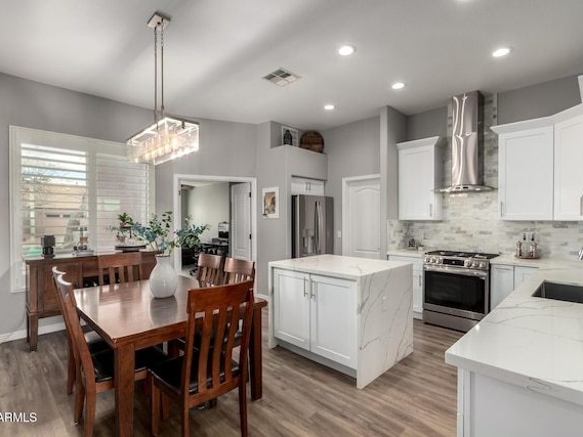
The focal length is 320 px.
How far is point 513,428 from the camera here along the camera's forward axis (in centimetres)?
94

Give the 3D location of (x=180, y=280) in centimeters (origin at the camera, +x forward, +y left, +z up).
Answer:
(302, 106, -60)

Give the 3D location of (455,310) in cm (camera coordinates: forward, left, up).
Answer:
(372, -194, -109)

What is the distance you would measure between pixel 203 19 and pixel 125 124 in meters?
2.33

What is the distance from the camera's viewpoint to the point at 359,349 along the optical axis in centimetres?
245

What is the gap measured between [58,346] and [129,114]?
2904 mm

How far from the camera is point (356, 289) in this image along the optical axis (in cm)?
245

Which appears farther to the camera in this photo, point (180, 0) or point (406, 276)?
point (406, 276)

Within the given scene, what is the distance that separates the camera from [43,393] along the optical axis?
7.78 feet

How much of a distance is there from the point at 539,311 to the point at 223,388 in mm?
1652

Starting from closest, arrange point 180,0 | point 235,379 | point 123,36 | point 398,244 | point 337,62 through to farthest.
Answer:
1. point 235,379
2. point 180,0
3. point 123,36
4. point 337,62
5. point 398,244

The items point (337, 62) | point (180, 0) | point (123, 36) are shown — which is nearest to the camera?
point (180, 0)

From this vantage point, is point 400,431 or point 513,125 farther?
point 513,125

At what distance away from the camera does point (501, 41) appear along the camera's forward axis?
276 centimetres

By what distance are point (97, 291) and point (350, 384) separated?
2.19m

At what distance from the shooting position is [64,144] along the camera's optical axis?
12.2 ft

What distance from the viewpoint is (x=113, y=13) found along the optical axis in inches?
93.4

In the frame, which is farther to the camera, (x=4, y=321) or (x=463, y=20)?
(x=4, y=321)

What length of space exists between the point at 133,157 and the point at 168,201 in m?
1.51

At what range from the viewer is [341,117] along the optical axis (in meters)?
4.91

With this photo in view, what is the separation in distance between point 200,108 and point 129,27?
193 centimetres

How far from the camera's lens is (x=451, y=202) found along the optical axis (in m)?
4.38

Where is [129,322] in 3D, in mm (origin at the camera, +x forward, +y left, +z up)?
(1799, 922, -596)
